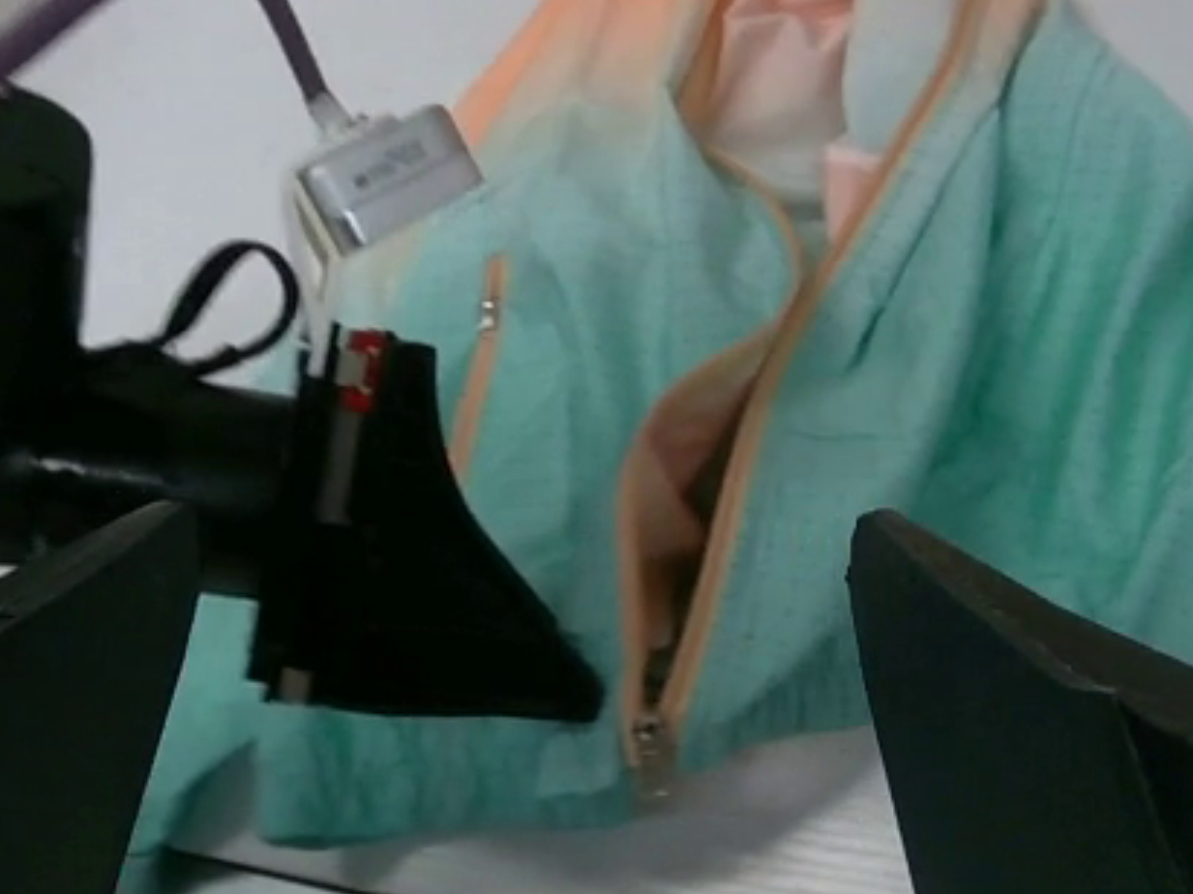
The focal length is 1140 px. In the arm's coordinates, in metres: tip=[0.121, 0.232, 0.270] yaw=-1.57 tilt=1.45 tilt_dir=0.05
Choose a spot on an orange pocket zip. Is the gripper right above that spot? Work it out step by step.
Orange pocket zip: pixel (480, 358)
Where the gripper would land: (855, 885)
Gap right in the image ~ -0.138 m
Gap up in the image ~ 0.230 m
Image right, in the arm's axes = (cos(yaw), sin(yaw)) = (cos(-1.57), sin(-1.57)) = (0.001, -1.000)
Image up, in the arm's axes = (-sin(yaw), cos(yaw)) = (1.000, 0.001)
Move = gap right * image right + gap up * image up = -0.138 * (0.001, -1.000) + 0.230 * (1.000, 0.001) = (0.230, 0.138) m
Target = tip + move = (0.121, 0.232) + (0.230, 0.138) = (0.351, 0.370) m
Distance to move = sqrt(0.230**2 + 0.138**2) = 0.268 m
Lined up (within 0.02 m)? 0.268 >= 0.02, so no
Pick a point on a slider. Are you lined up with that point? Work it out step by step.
Slider: pixel (645, 744)
Where the gripper would land: (855, 885)
Gap right in the image ~ -0.042 m
Gap up in the image ~ 0.027 m
Image right, in the arm's axes = (cos(yaw), sin(yaw)) = (cos(-1.57), sin(-1.57)) = (0.001, -1.000)
Image up, in the arm's axes = (-sin(yaw), cos(yaw)) = (1.000, 0.001)
Move = gap right * image right + gap up * image up = -0.042 * (0.001, -1.000) + 0.027 * (1.000, 0.001) = (0.027, 0.042) m
Target = tip + move = (0.121, 0.232) + (0.027, 0.042) = (0.148, 0.274) m
Distance to move = sqrt(0.027**2 + 0.042**2) = 0.050 m
Lined up (within 0.02 m)? 0.050 >= 0.02, so no
